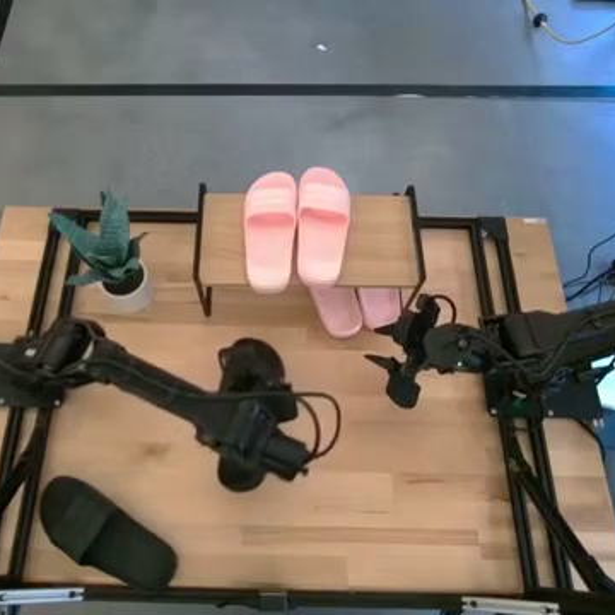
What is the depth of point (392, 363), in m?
0.863
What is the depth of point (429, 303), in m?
0.886
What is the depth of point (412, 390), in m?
0.851
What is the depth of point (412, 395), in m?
0.852
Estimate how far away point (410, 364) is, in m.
0.869
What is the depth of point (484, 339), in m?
0.749
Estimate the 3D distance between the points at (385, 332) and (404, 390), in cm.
13.5
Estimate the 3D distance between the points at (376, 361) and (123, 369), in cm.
42.9
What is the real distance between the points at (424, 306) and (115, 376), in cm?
50.0
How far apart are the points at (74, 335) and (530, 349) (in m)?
0.614
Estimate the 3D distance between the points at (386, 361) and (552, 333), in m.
0.248
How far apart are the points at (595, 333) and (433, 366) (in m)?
0.224
